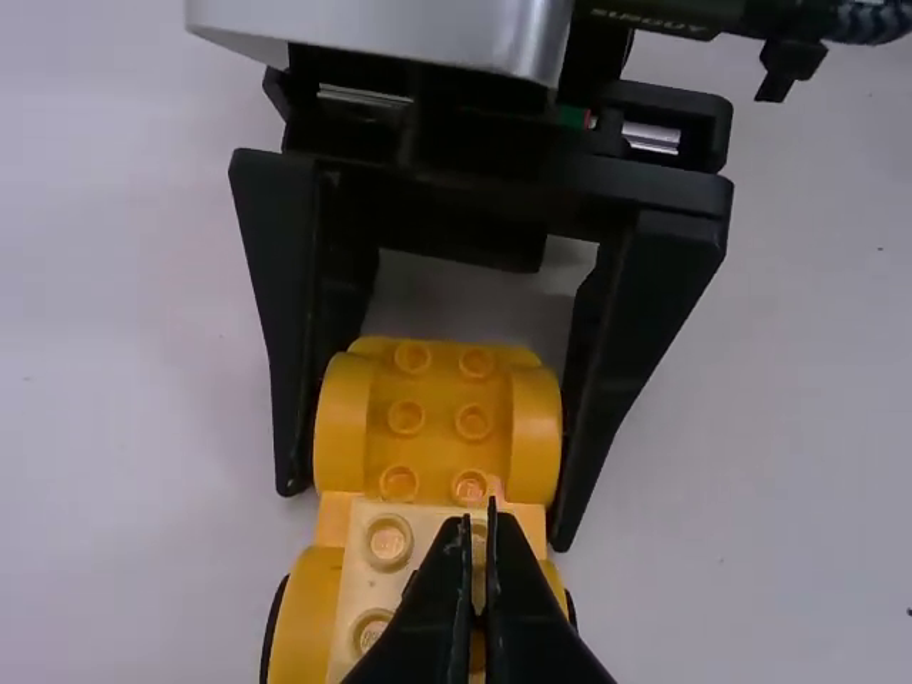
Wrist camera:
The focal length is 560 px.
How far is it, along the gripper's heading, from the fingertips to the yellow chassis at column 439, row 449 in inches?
1.3 inches or so.

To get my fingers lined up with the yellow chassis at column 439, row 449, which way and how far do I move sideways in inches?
0.3 inches to the left to line up with the yellow chassis at column 439, row 449.

